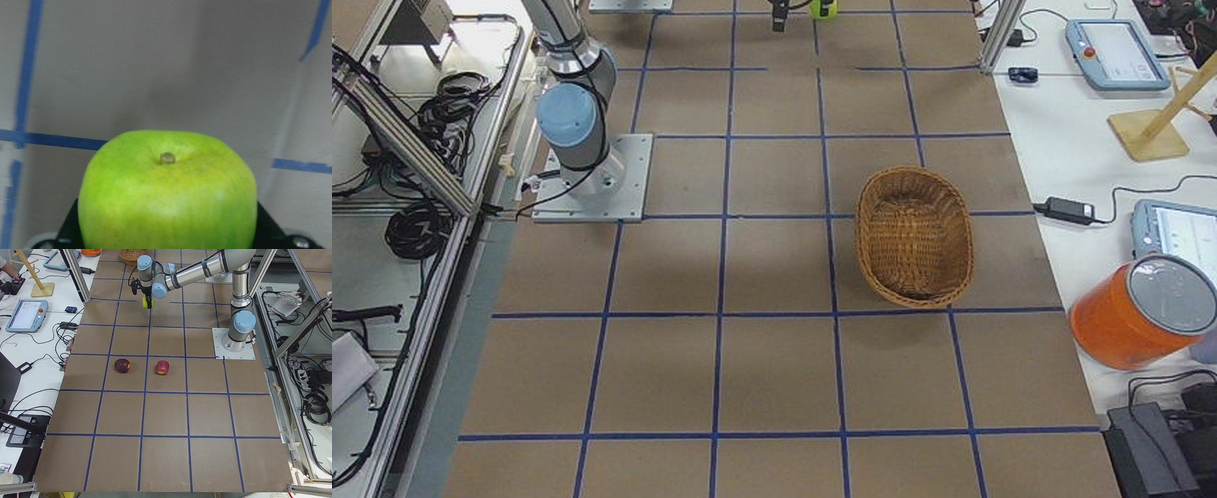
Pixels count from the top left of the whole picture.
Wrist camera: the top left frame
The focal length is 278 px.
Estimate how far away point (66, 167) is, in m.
0.25
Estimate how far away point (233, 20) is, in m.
0.24
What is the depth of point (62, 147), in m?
0.24
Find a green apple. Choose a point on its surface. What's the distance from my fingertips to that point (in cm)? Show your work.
Where the fingertips would meet: at (163, 206), depth ≈ 16.0 cm
Green apple: at (167, 196), depth ≈ 13.1 cm
Forward = object depth − fingertip depth = 13.1 − 16.0 = -2.9 cm
Right of the fingertips ≈ 0.0 cm
Down from the fingertips ≈ -1.5 cm
Distance = √(forward² + right² + down²) = √((-2.9)² + 0.0² + (-1.5)²) = 3.3 cm
